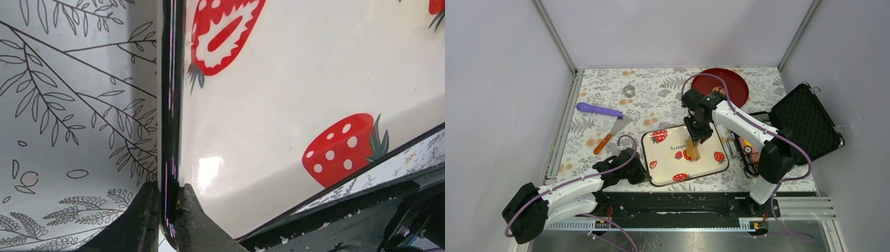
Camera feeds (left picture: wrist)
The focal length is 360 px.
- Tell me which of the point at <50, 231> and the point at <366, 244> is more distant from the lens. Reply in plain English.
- the point at <366, 244>
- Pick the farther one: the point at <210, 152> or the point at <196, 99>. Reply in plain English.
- The point at <210, 152> is deeper.
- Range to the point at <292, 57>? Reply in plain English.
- 16.5 cm.
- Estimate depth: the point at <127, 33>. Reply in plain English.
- The camera is 10.9 cm from the point at <127, 33>.
